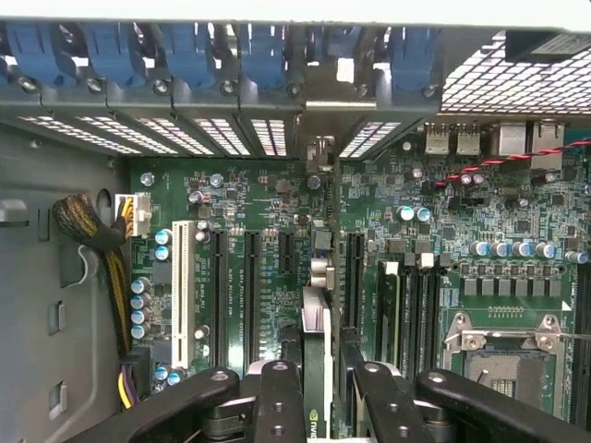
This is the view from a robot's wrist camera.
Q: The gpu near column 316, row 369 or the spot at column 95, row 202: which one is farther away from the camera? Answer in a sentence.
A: The spot at column 95, row 202 lies farther out.
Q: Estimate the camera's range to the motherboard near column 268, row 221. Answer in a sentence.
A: The camera is 21.9 cm from the motherboard near column 268, row 221.
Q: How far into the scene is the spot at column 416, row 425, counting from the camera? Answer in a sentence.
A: The depth is 7.5 cm.
